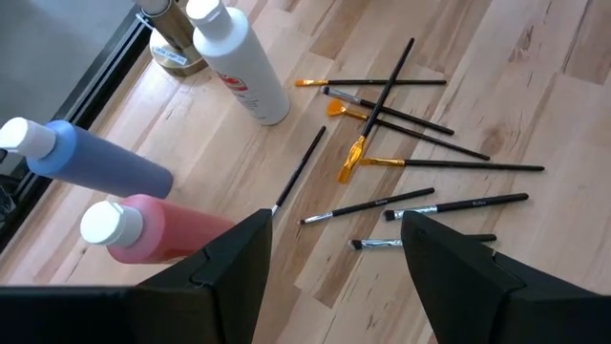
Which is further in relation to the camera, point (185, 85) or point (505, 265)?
point (185, 85)

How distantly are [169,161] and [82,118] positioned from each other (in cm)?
15.5

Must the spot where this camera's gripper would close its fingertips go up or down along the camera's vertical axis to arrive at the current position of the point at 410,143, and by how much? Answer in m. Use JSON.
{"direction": "up", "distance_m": 0.052}

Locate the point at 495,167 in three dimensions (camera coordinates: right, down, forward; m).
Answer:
(0.185, -0.007, 0.302)

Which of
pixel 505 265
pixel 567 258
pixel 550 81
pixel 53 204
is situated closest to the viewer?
pixel 505 265

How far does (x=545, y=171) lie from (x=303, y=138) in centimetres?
24.5

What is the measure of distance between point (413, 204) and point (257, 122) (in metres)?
0.20

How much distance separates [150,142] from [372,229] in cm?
30.2

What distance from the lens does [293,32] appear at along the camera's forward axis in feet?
1.32

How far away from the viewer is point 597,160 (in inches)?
11.29

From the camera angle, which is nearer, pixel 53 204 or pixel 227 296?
pixel 227 296

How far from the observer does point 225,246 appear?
77mm

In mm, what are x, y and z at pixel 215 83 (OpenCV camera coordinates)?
(-122, -120, 406)

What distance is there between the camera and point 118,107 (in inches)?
16.97

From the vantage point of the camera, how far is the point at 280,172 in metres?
0.35

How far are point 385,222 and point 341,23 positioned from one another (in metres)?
0.25

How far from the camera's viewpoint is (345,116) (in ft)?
1.16

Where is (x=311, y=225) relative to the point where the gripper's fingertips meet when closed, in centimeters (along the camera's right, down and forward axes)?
(-0.6, 3.4, 21.8)

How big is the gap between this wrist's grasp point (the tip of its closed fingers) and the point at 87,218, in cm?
16.9

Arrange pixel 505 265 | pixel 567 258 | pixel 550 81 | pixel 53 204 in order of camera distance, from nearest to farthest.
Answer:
pixel 505 265, pixel 567 258, pixel 550 81, pixel 53 204

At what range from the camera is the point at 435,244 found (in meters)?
0.08

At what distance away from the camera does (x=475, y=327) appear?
0.216 feet

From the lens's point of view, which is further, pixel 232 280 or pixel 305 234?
pixel 305 234

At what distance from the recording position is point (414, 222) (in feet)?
0.31

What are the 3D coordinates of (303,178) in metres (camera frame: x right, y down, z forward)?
(-0.005, 0.004, 0.344)

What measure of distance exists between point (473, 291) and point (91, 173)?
31.1 cm

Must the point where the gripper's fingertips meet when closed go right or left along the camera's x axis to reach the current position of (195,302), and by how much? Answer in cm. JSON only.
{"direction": "left", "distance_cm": 3.0}
